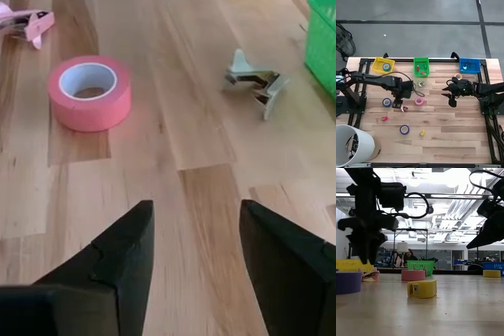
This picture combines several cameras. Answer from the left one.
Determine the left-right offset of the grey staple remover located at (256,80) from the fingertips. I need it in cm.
6.0 cm to the right.
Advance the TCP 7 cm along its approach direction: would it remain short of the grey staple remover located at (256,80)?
Yep.
